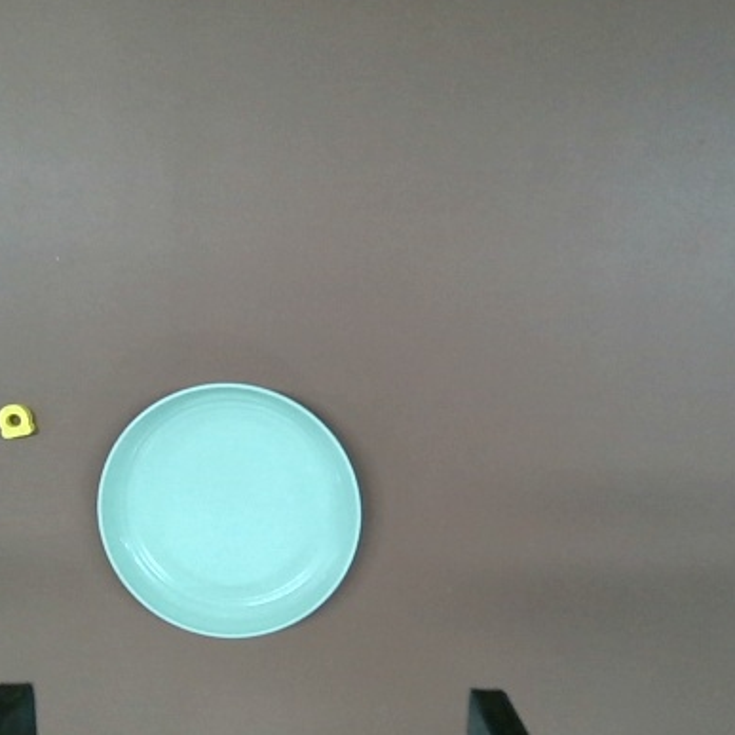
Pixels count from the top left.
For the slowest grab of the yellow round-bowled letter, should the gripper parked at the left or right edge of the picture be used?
right
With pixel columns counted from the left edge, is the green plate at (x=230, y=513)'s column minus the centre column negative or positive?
negative
